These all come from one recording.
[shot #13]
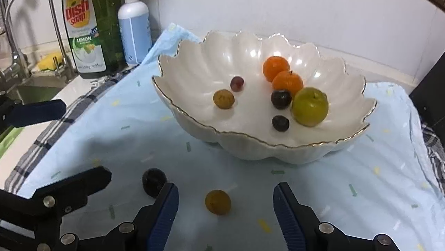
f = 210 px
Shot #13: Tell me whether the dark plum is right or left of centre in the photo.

left

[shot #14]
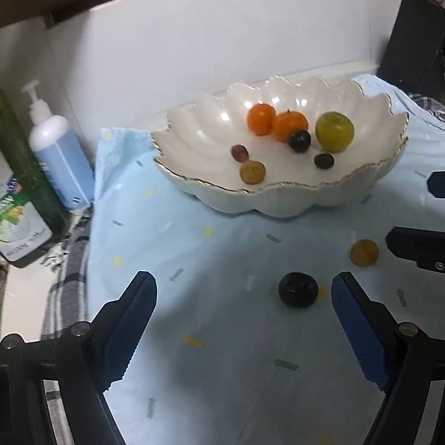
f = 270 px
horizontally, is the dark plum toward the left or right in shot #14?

right

